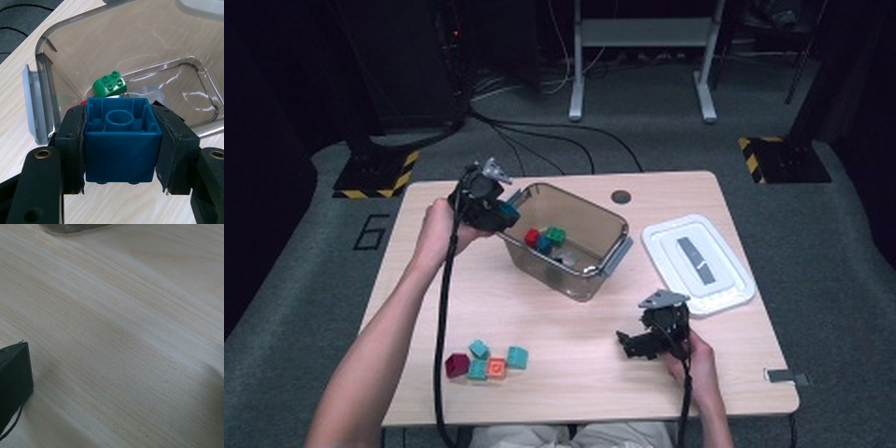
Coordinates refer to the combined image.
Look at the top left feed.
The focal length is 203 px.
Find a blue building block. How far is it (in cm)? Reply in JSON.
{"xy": [120, 140], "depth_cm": 8.6}
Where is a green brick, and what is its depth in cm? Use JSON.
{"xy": [111, 83], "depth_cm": 30.6}
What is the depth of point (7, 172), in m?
0.32
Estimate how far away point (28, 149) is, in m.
0.32
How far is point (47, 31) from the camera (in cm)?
22.8
